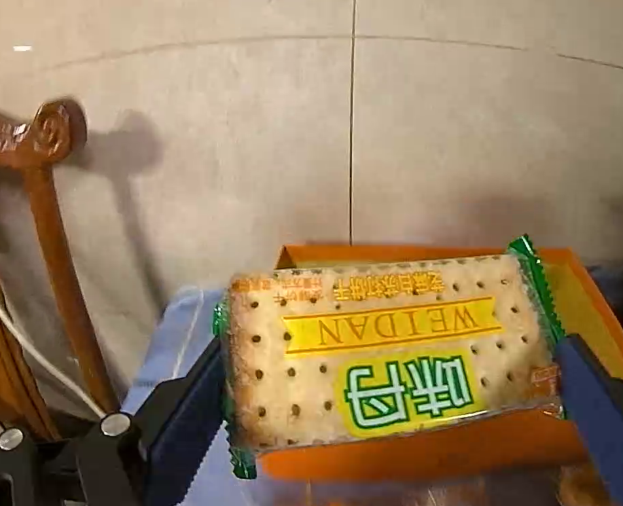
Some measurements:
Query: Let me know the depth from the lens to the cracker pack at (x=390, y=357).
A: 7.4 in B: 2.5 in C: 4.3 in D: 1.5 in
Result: C
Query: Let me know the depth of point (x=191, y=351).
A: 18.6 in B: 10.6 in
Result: A
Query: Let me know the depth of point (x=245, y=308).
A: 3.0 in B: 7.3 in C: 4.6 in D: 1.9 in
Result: C
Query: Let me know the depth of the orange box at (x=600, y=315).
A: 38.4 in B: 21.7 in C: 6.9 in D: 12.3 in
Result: D
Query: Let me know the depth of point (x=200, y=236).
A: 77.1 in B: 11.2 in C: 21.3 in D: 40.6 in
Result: C
